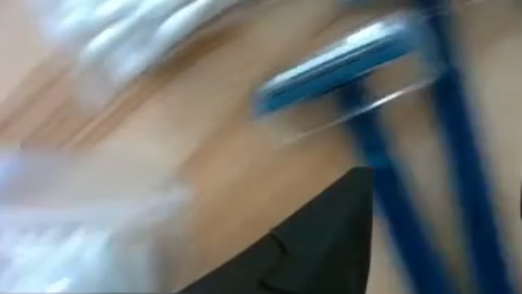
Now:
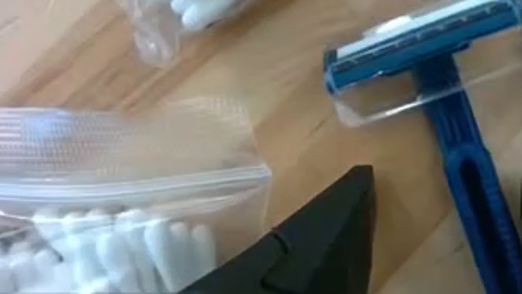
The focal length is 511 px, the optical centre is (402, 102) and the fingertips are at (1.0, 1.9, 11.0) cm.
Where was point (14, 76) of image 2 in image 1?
out of view
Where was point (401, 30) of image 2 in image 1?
[321, 61]
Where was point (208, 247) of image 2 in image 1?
[146, 262]
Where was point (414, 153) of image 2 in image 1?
[329, 168]
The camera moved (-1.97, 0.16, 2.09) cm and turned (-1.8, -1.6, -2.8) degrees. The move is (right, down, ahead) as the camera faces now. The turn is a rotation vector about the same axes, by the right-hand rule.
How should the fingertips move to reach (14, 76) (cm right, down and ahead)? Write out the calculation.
Match in image 1: out of view, so can't triangulate
Estimated depth ≈ 10.4 cm
Right of the camera = (x − centre x) × depth / focal length = (14 − 402) × 10.4 / 511 = -7.9 cm
Down from the camera = (y − centre y) × depth / focal length = (76 − 102) × 10.4 / 511 = -0.5 cm
From the fingertips = (right, down, depth) − fingertips = (-7.9, -0.5, 10.4) − (1.0, 1.9, 11.0) = (-8.9, -2.4, -0.6) cm
Between the fingers? no
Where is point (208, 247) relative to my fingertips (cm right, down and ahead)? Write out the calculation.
Match in image 1: (146, 262)
Lens distortion: small
Corrected for the turn = (146, 262) rotated by (1.8, 1.6, 2.8) degrees = (159, 230)
Parallax in x = 159 − 208 = -49 px
Pixels from centre = 159 − 402 = -243 px
Depth = (focal length × move right − pixels from centre × move ahead) / parallax = (511 × (-1.97) − (-243) × 2.09) / (-49) = (-1006.67 − (-507.87)) / (-49) = -498.8 / (-49) = 10.2 cm
Right of the camera = (x − centre x) × depth / focal length = (208 − 402) × 10.2 / 511 = -3.9 cm
Down from the camera = (y − centre y) × depth / focal length = (247 − 102) × 10.2 / 511 = 2.9 cm
From the fingertips = (right, down, depth) − fingertips = (-3.9, 2.9, 10.2) − (1.0, 1.9, 11.0) = (-4.9, 1.0, -0.8) cm
Between the fingers? maybe
